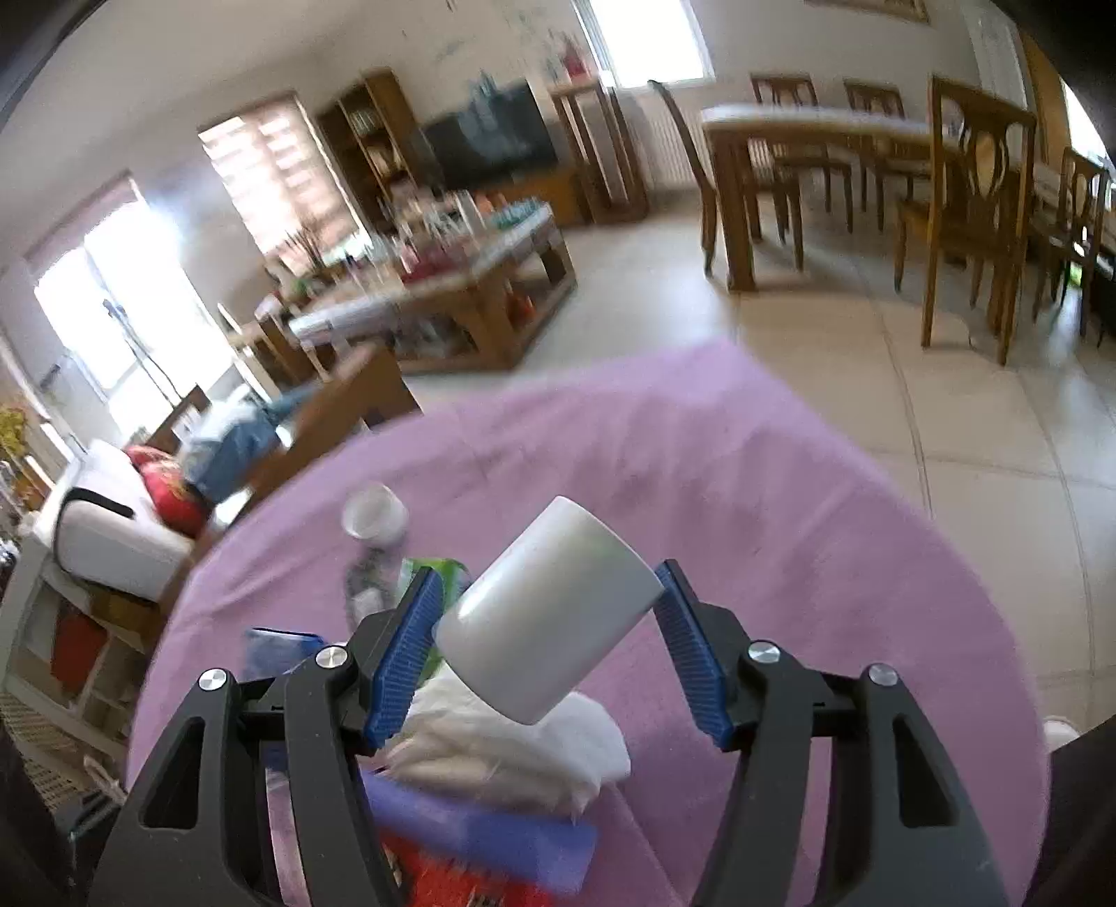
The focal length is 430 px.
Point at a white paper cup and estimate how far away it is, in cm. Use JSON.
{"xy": [567, 590], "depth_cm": 9.3}
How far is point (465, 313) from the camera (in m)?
1.599
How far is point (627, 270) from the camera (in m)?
2.057
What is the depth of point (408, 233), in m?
1.986
